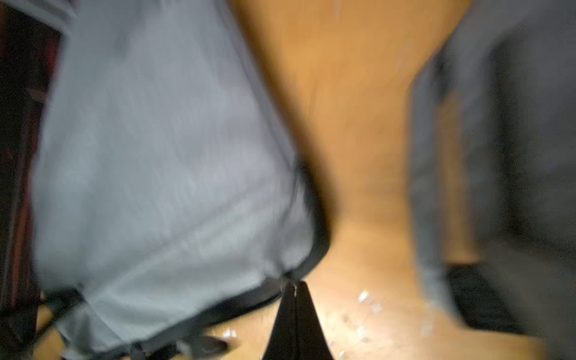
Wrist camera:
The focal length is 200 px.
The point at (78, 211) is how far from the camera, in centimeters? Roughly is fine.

It's 29 centimeters away.

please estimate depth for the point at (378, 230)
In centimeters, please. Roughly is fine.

I'd say 15 centimeters.

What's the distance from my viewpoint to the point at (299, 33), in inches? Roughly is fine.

Its depth is about 7 inches.

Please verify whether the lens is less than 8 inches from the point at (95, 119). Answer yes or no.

no

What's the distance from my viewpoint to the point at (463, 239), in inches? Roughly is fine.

Estimated at 5 inches.

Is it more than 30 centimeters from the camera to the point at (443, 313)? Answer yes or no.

no

